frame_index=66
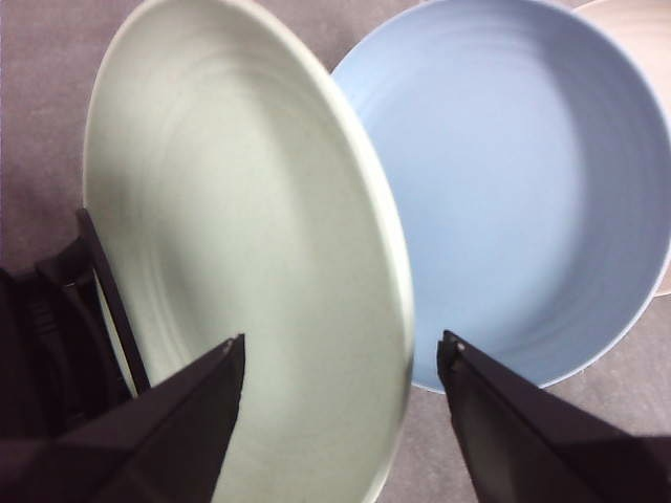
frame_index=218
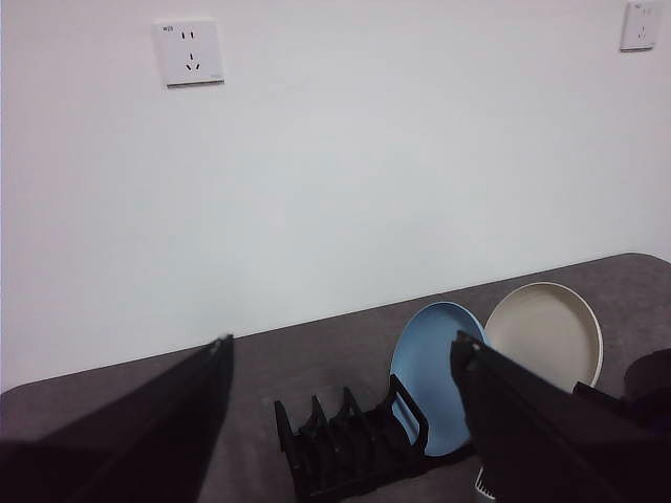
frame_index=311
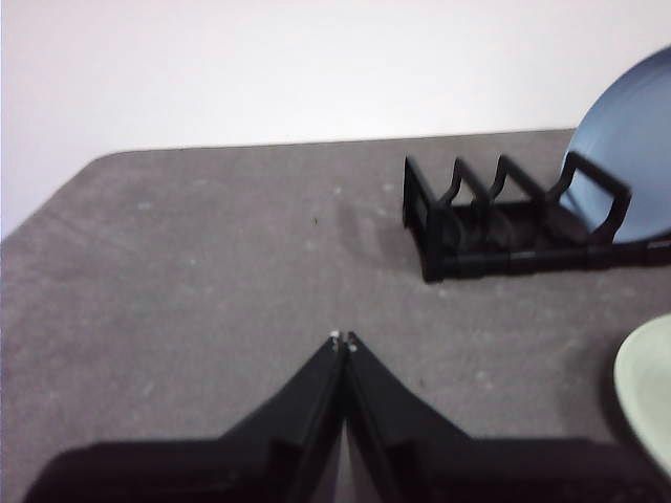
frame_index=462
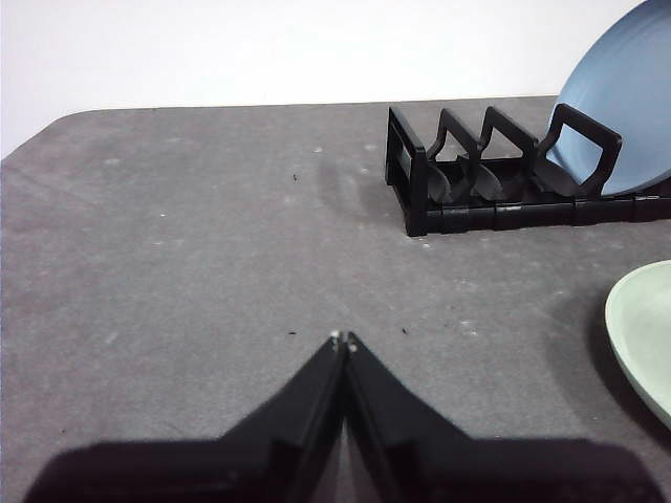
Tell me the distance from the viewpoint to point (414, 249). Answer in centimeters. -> 39.2
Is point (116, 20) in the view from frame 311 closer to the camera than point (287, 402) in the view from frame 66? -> No.
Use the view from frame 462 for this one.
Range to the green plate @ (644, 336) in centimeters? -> 29.7
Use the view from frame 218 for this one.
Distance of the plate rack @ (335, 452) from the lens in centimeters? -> 57.6
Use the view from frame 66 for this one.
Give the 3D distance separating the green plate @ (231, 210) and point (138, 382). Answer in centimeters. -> 8.3
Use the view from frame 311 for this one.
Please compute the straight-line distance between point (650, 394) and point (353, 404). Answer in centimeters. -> 29.0
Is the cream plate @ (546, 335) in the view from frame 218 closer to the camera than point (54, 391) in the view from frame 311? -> No.
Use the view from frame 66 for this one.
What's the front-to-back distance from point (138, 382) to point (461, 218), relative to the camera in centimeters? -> 6.4
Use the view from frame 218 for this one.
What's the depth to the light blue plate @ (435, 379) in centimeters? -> 67.1
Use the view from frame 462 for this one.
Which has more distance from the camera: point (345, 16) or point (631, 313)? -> point (345, 16)
